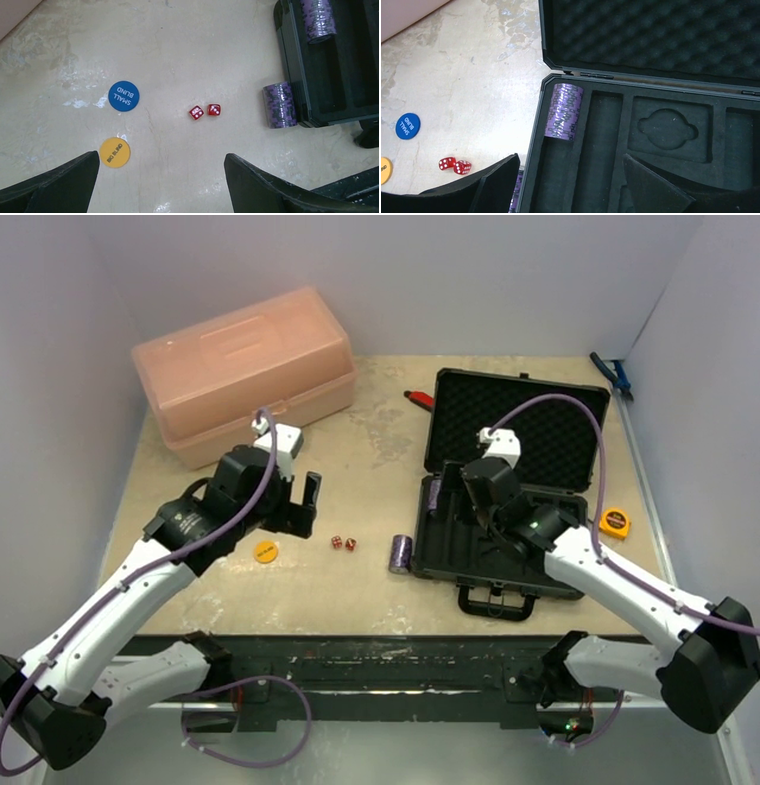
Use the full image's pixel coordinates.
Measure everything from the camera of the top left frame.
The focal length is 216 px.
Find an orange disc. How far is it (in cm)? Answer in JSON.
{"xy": [114, 152], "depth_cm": 34.1}
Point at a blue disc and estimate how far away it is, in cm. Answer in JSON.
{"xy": [123, 95], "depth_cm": 34.2}
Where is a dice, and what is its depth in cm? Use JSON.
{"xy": [215, 109], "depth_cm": 33.5}
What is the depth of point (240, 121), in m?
0.354
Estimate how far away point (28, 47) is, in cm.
34.1
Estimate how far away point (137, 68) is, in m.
0.348
